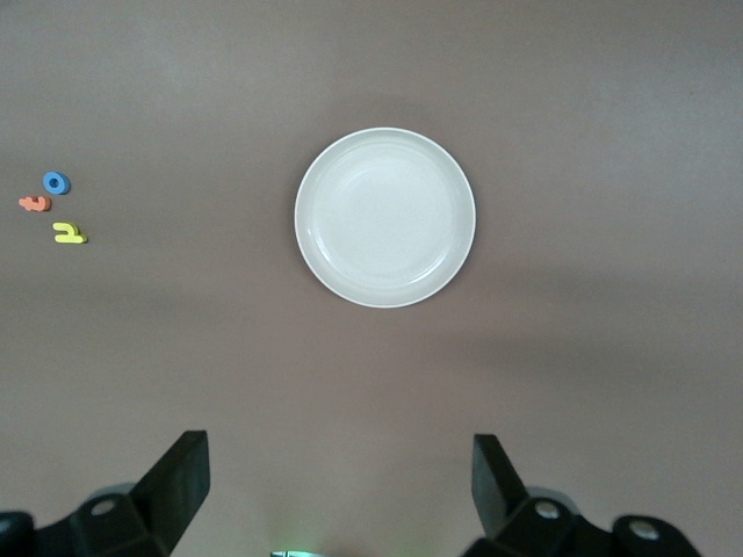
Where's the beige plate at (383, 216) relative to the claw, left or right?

right

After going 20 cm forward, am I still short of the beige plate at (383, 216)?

yep

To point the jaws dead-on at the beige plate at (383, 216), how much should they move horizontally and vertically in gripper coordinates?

right: 2.5 cm, up: 9.1 cm

